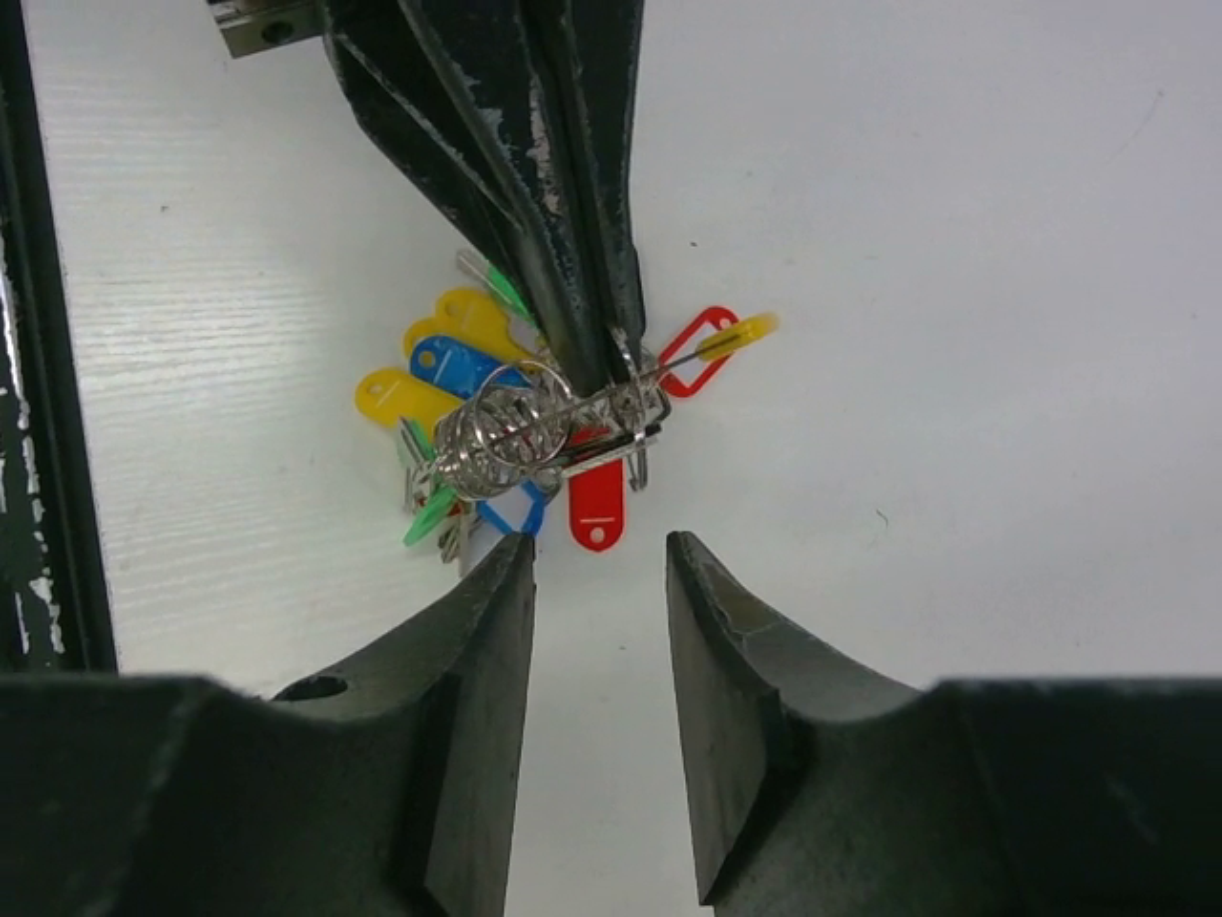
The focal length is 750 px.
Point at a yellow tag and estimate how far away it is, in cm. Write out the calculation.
Position in the image: (392, 392)
Edge pixels: (393, 426), (417, 379)
Span in pixels = √((417 − 393)² + (426 − 379)²) = 53 px
True span ≈ 1.9 cm
Depth = focal length × true span ÷ span in pixels = 750 × 1.9 ÷ 53 = 26.9 cm
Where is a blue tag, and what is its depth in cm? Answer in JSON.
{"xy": [447, 363], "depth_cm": 27.1}
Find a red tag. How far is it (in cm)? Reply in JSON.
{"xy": [673, 386], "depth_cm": 31.1}
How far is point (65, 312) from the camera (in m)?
0.24
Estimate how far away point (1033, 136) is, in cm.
39.2
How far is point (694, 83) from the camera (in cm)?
32.8
